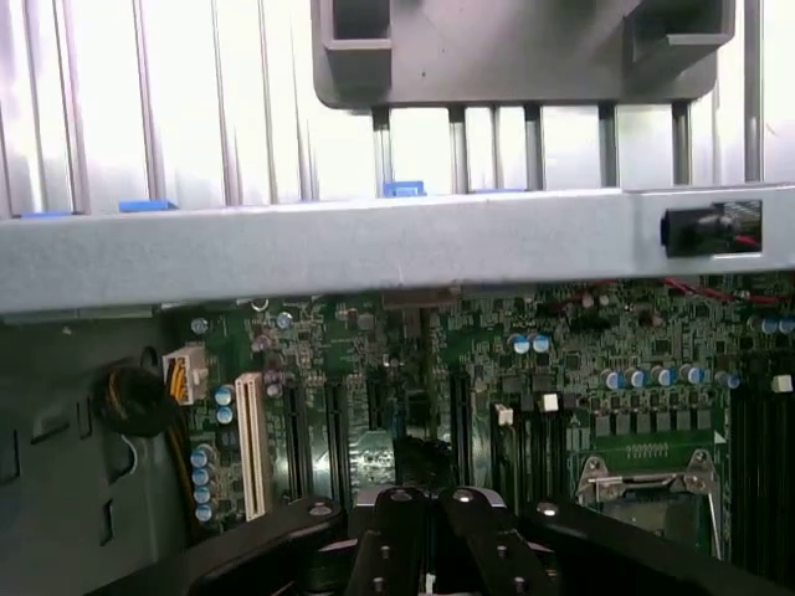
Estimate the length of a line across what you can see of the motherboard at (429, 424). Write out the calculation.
Physical size: about 27.4 cm
Edge pixels: (190, 431), (731, 416)
Size in the image = sqrt((731 - 190)^2 + (431 - 416)^2) = 541 px
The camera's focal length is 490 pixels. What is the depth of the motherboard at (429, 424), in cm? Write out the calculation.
Distance from the camera = focal length * physical size / size in the image = 490 * 27.4 / 541 = 24.8 cm
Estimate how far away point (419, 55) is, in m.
0.25
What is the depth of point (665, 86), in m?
0.25
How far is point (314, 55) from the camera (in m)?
0.25
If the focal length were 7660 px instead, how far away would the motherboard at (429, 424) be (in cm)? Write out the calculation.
Distance from the camera = focal length * physical size / size in the image = 7660 * 27.4 / 541 = 388.0 cm
